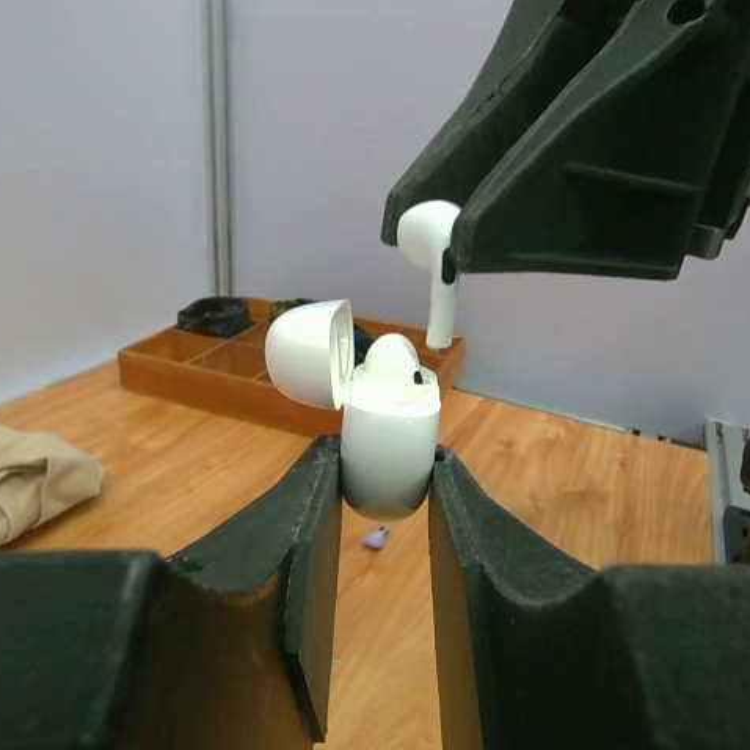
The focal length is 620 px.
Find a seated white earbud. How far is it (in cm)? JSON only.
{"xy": [389, 396], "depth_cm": 12.2}
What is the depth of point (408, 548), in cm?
49.6
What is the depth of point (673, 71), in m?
0.152
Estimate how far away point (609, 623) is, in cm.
3.3
